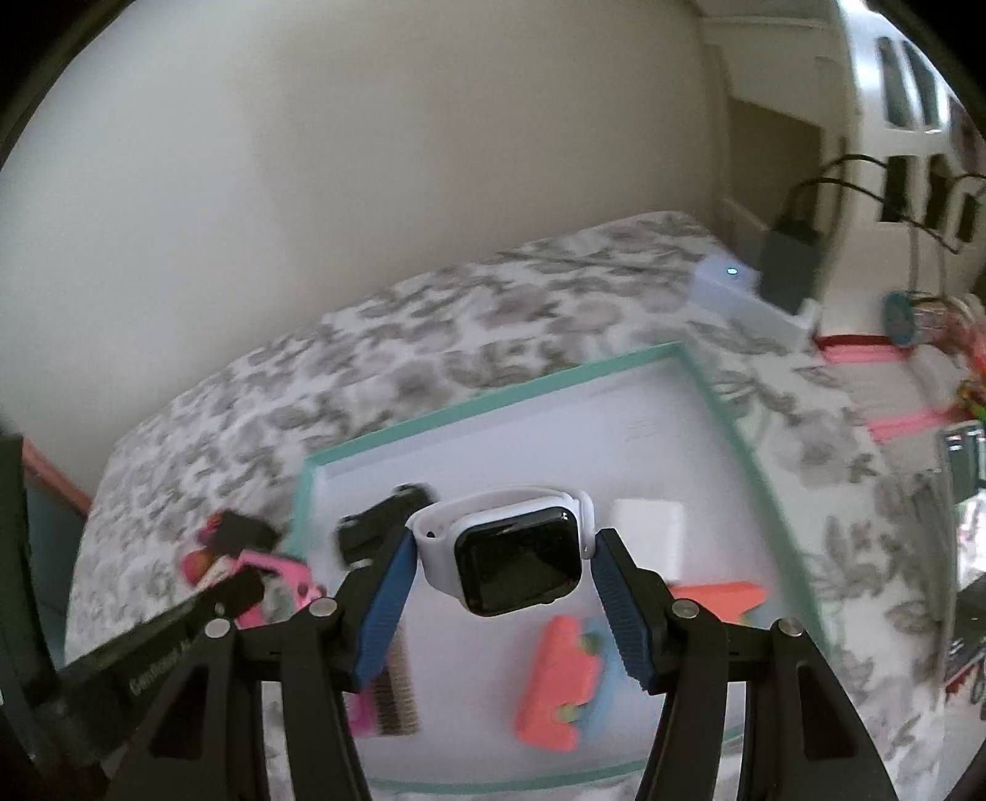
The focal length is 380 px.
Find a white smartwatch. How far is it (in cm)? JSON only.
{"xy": [508, 549], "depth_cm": 9.8}
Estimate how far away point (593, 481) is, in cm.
22.4
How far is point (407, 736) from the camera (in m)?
0.16
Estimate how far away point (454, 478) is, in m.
0.25
